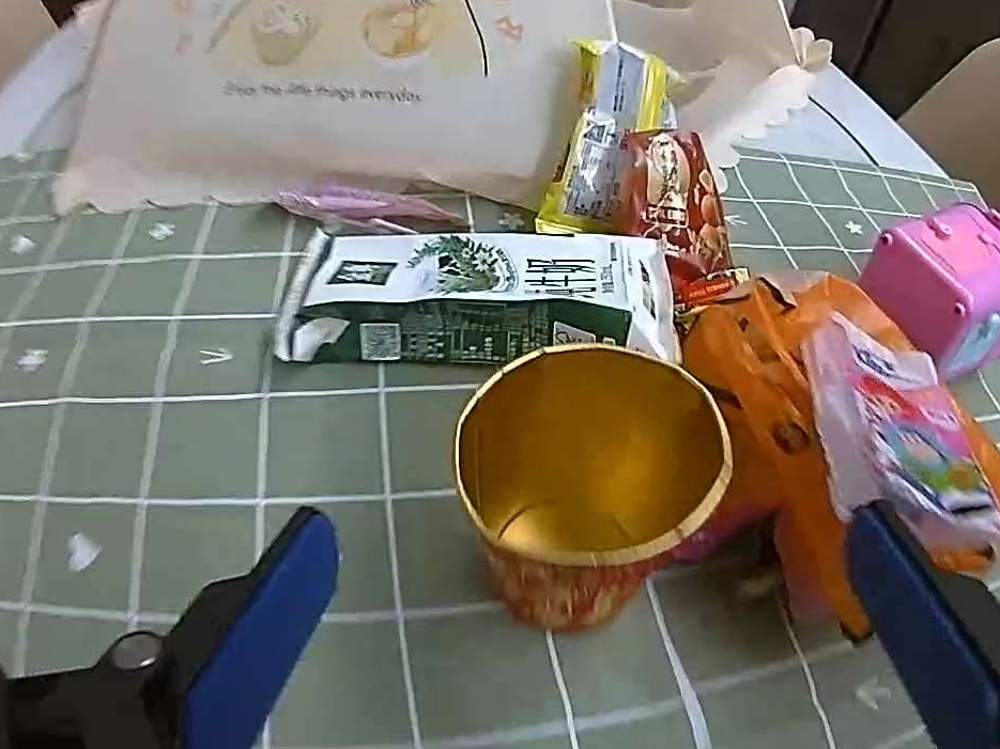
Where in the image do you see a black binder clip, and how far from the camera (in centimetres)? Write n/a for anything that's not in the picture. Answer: n/a
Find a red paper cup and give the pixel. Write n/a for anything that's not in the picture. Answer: (589, 480)
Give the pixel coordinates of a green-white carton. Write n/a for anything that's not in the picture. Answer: (474, 297)
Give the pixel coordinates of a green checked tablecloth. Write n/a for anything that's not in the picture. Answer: (60, 468)
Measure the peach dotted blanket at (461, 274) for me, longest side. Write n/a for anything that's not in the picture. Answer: n/a
